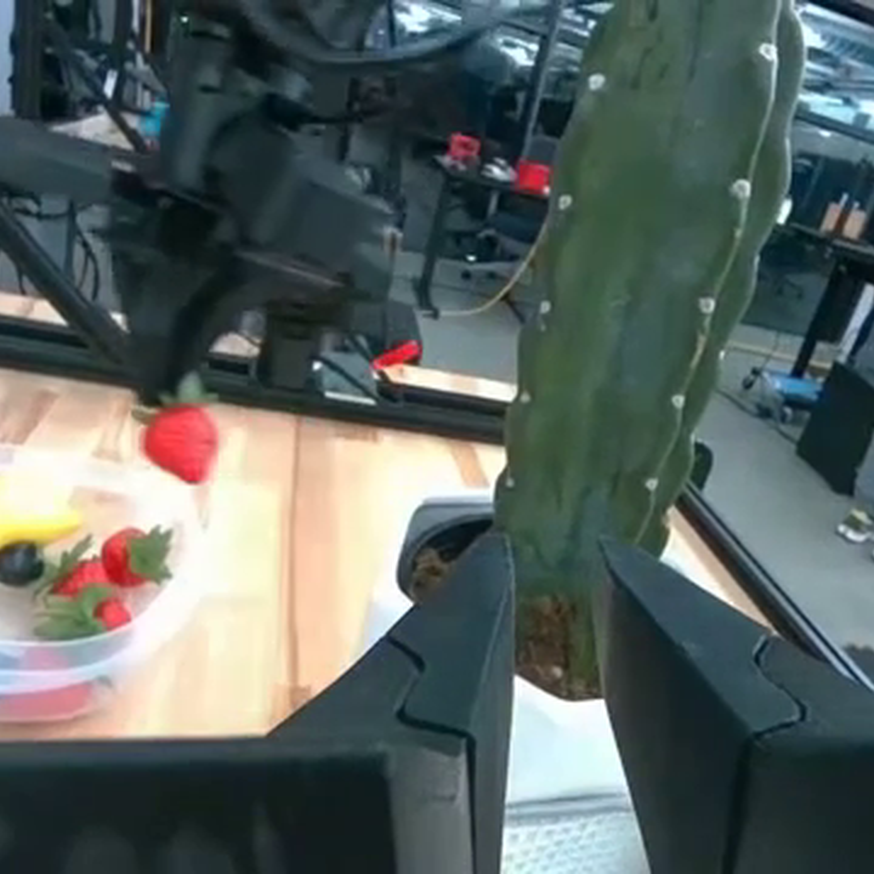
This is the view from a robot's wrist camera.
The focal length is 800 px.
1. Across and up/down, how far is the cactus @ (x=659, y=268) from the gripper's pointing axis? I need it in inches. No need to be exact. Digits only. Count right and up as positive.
+1, +1
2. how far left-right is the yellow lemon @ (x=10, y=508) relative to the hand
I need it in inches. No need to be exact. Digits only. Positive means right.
-11
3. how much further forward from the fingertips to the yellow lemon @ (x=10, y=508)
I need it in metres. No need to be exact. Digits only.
0.28
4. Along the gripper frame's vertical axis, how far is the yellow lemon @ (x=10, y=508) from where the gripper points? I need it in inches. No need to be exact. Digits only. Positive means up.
-5
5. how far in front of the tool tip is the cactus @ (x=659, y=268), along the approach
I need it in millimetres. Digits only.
105
